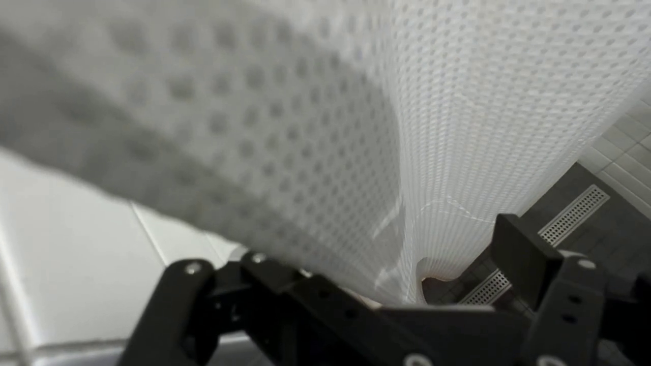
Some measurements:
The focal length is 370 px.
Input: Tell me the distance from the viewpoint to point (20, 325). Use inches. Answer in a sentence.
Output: The distance from the camera to point (20, 325) is 3.2 inches.
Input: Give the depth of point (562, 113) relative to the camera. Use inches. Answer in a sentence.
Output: In camera coordinates, point (562, 113) has a depth of 10.6 inches.
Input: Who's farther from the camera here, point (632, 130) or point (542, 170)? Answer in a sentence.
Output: For point (632, 130) versus point (542, 170), the deeper object is point (632, 130).
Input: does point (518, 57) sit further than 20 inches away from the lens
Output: No
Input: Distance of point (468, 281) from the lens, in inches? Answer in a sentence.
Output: Point (468, 281) has a depth from the camera of 56.4 inches.
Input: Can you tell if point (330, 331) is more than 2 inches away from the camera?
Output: Yes
